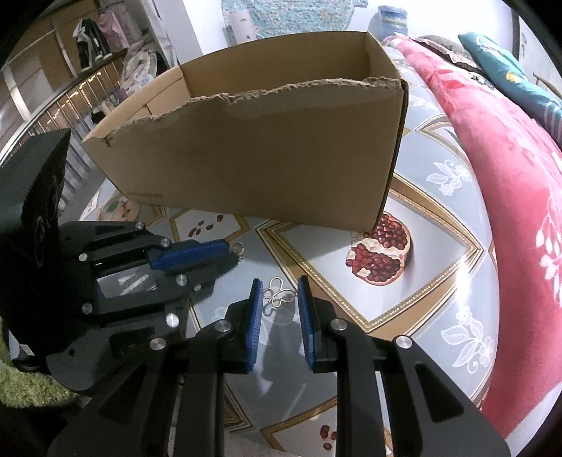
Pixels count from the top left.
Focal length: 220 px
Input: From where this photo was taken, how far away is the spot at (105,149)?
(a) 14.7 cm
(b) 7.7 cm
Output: (a) 14.7 cm
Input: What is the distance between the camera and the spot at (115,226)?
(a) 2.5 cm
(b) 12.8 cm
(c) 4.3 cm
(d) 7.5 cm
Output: (b) 12.8 cm
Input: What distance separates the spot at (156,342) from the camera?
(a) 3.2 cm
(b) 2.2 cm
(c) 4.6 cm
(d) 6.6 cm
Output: (d) 6.6 cm
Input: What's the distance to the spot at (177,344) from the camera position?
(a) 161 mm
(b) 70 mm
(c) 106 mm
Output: (b) 70 mm
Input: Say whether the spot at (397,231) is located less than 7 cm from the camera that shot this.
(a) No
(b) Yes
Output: (a) No
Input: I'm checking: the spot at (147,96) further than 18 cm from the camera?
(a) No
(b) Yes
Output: (b) Yes
